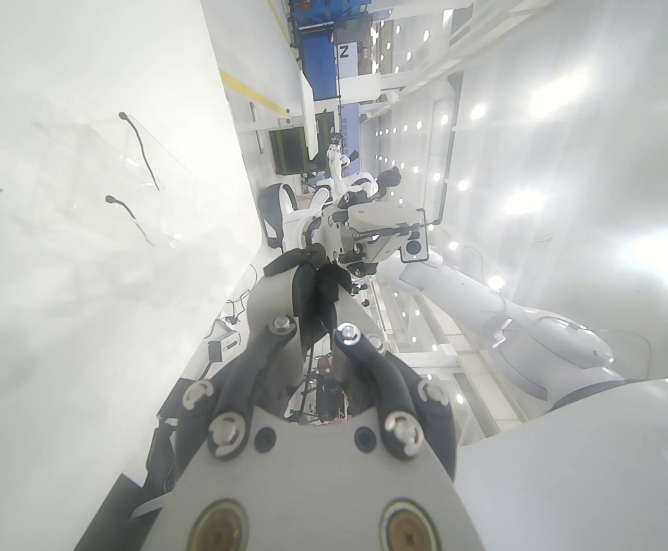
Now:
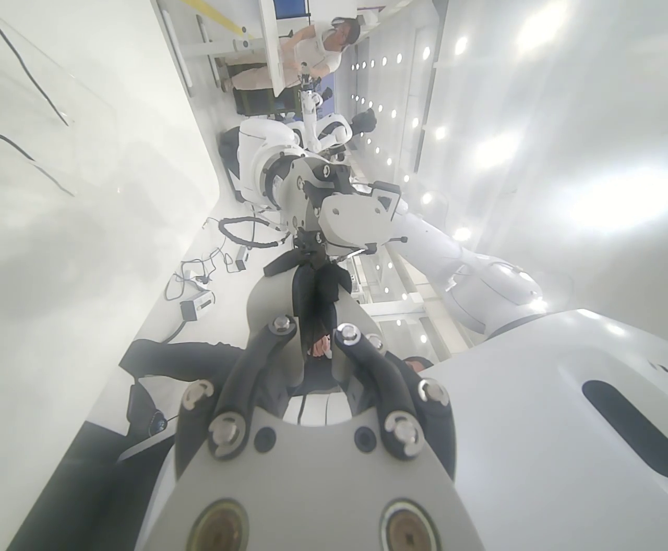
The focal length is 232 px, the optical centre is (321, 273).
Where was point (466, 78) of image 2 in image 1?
[486, 138]
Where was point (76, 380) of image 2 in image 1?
[127, 418]
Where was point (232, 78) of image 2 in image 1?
[273, 146]
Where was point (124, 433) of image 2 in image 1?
[141, 483]
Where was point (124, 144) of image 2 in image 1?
[196, 203]
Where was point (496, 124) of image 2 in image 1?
[520, 177]
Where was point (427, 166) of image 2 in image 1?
[452, 215]
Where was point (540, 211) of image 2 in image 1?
[583, 260]
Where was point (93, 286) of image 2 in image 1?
[155, 325]
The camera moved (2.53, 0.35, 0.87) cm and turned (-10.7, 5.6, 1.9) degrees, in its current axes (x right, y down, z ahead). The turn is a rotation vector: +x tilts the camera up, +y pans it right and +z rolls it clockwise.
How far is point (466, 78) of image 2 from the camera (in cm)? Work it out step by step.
Same point in image 1: (486, 138)
Lens distortion: small
With the camera's turn undone = (486, 138) rotated by (10.7, -5.6, -1.9) degrees = (468, 78)
Shift in x = 468 − 466 = 2 px, too small to triangulate
Depth by eye ≈ 404.1 cm
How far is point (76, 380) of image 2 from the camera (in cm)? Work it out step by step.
Same point in image 1: (127, 418)
Lens distortion: small
With the camera's turn undone = (127, 418) rotated by (10.7, -5.6, -1.9) degrees = (112, 379)
Shift in x = 112 − 76 = 36 px
Pixels from centre = 112 − 321 = -209 px
Depth = (focal length × move right − pixels from centre × move ahead) / shift = (232 × 2.53 − (-209) × 0.87) / 36 = (586.96 − (-181.83)) / 36 = 768.79 / 36 = 21.4 cm
